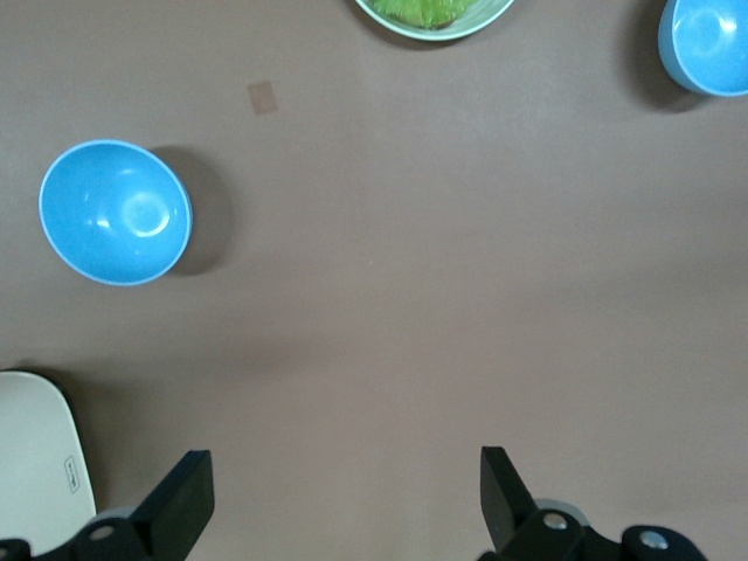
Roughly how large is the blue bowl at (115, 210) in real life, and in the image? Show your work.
Actual span ≈ 13.1 cm
Edges: (65, 261), (162, 164)
Span in pixels = √((162 − 65)² + (261 − 164)²) = 137 px
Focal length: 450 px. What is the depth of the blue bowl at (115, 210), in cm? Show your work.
Distance = focal length × actual span / span in pixels = 450 × 13.1 / 137 = 43.0 cm
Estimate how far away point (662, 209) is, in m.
0.507
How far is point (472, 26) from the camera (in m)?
0.431
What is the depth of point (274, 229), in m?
0.484
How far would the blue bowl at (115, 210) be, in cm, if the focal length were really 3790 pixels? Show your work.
Distance = focal length × actual span / span in pixels = 3790 × 13.1 / 137 = 362.4 cm
